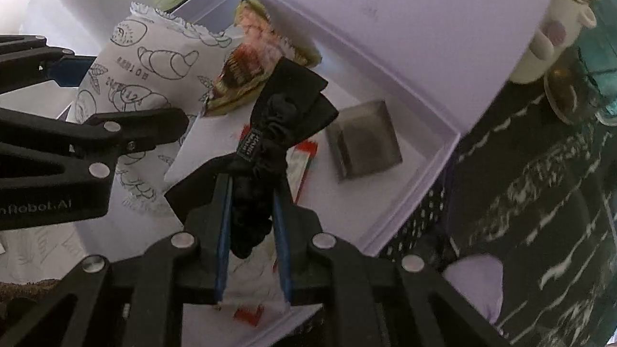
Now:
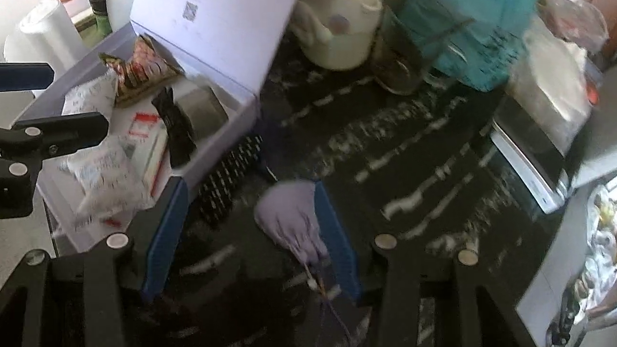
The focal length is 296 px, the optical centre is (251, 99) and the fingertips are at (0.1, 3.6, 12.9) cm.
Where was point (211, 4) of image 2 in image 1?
out of view
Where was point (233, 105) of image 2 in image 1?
[415, 138]
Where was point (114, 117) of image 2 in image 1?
[204, 127]
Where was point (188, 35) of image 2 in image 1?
[348, 9]
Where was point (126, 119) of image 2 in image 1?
[224, 132]
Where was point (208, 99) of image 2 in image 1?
[378, 122]
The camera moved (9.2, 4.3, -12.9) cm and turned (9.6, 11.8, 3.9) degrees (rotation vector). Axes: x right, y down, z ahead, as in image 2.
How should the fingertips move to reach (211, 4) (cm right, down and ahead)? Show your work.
Same point in image 1: out of view, so can't triangulate
Estimated depth ≈ 29.7 cm
Right of the camera ≈ -4.2 cm
Down from the camera ≈ -10.0 cm
From the fingertips = (right, down, depth) − fingertips = (-4.2, -10.0, 29.7) − (0.1, 3.6, 12.9) = (-4.3, -13.6, 16.8) cm
Would the fingertips close on that exact spot? no
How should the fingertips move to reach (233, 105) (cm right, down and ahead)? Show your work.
Same point in image 1: (415, 138)
Lens distortion: too large to triangulate
Estimated depth ≈ 33.3 cm
Right of the camera = (x − centre x) × depth ÷ focal length = (233 − 251) × 33.3 ÷ 296 = -2.0 cm
Down from the camera = (y − centre y) × depth ÷ focal length = (105 − 99) × 33.3 ÷ 296 = 0.7 cm
From the fingertips = (right, down, depth) − fingertips = (-2.0, 0.7, 33.3) − (0.1, 3.6, 12.9) = (-2.1, -2.9, 20.4) cm
Would the fingertips close on that exact spot? no
